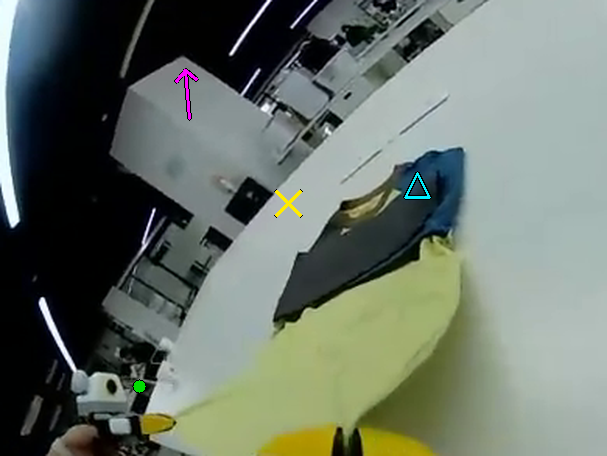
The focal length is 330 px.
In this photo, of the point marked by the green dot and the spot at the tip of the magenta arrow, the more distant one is the point marked by the green dot.
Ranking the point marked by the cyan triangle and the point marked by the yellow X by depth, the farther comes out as the point marked by the yellow X.
